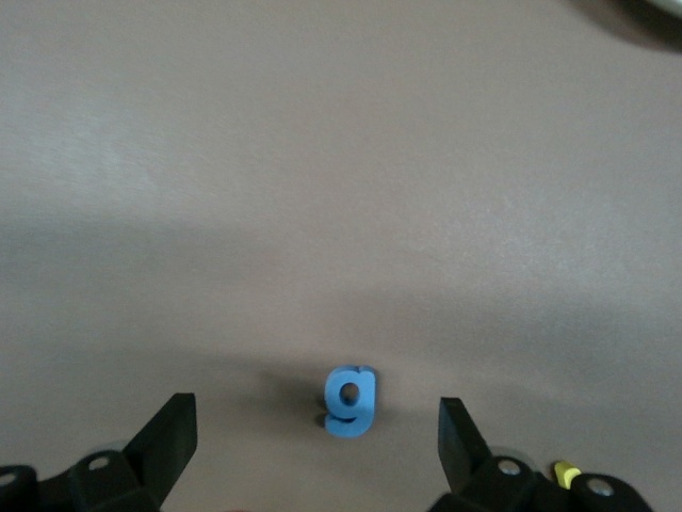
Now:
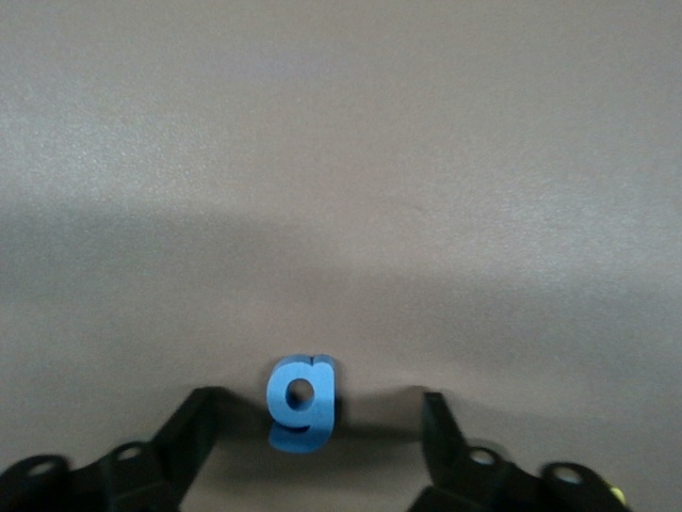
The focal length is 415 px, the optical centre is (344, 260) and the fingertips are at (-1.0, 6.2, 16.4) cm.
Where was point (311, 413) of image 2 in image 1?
[358, 408]
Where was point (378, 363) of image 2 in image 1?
[406, 372]
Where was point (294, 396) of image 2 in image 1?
[346, 395]
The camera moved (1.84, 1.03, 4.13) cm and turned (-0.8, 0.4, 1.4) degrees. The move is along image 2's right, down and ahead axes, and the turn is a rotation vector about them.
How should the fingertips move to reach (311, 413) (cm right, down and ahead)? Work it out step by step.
Match in image 1: (358, 408)
Lens distortion: small
Corrected for the turn = (358, 408) rotated by (0.8, -0.4, -1.4) degrees = (359, 401)
Parallax in x = 359 - 311 = 48 px
Pixels from centre = 359 - 344 = 15 px
Depth = (focal length * move right - pixels from centre * move ahead) / parallax = (415 * 1.84 - 15 * 4.13) / 48 = (763.6 - 61.95) / 48 = 701.65 / 48 = 14.6 cm
Right of the camera = (x - centre x) * depth / focal length = (311 - 344) * 14.6 / 415 = -1.2 cm
Down from the camera = (y - centre y) * depth / focal length = (413 - 260) * 14.6 / 415 = 5.4 cm
From the fingertips = (right, down, depth) - fingertips = (-1.2, 5.4, 14.6) - (-1.0, 6.2, 16.4) = (-0.2, -0.8, -1.8) cm
Between the fingers? yes
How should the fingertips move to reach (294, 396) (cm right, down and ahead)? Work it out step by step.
Match in image 1: (346, 395)
Lens distortion: small
Corrected for the turn = (346, 395) rotated by (0.8, -0.4, -1.4) degrees = (346, 389)
Parallax in x = 346 - 294 = 52 px
Pixels from centre = 346 - 344 = 2 px
Depth = (focal length * move right - pixels from centre * move ahead) / parallax = (415 * 1.84 - 2 * 4.13) / 52 = (763.6 - 8.26) / 52 = 755.34 / 52 = 14.5 cm
Right of the camera = (x - centre x) * depth / focal length = (294 - 344) * 14.5 / 415 = -1.7 cm
Down from the camera = (y - centre y) * depth / focal length = (396 - 260) * 14.5 / 415 = 4.8 cm
From the fingertips = (right, down, depth) - fingertips = (-1.7, 4.8, 14.5) - (-1.0, 6.2, 16.4) = (-0.7, -1.4, -1.9) cm
Between the fingers? maybe
